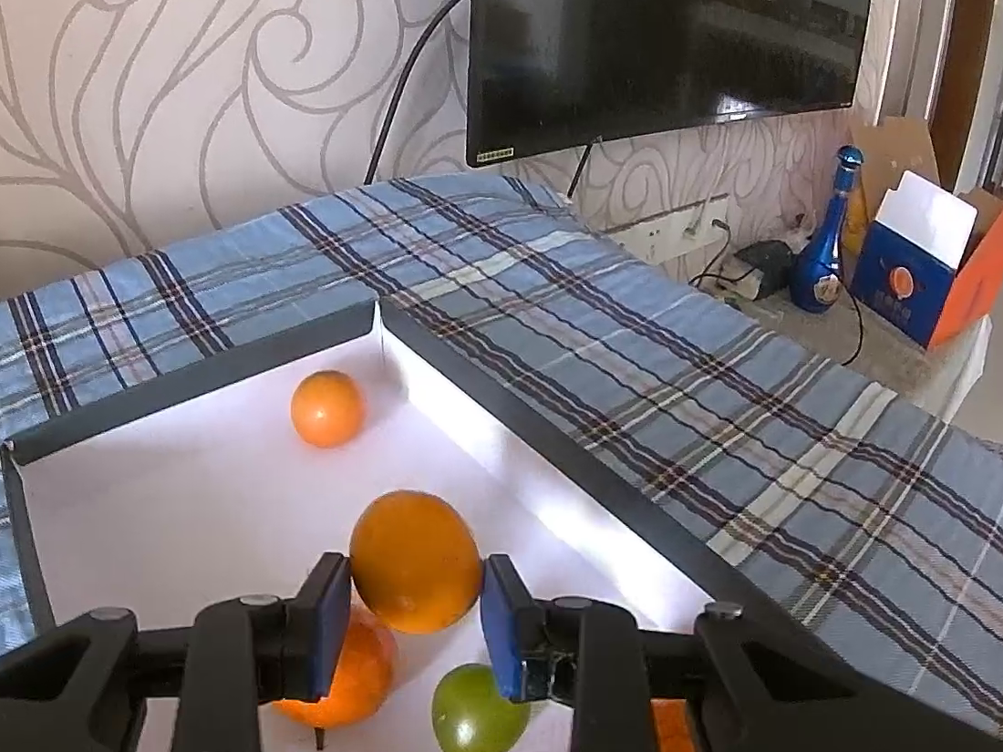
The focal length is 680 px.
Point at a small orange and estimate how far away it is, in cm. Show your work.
Position in the image: (329, 409)
Endpoints: (293, 425), (361, 392)
Span in pixels = √((361 − 293)² + (425 − 392)²) = 76 px
Physical span ≈ 3.0 cm
Distance from the camera = focal length × physical span ÷ span in pixels = 680 × 3.0 ÷ 76 = 26.8 cm
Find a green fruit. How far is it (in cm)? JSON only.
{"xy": [476, 722], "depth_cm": 16.3}
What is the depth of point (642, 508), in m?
0.202
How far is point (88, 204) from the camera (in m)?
0.479
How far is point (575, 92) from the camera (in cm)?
59.9
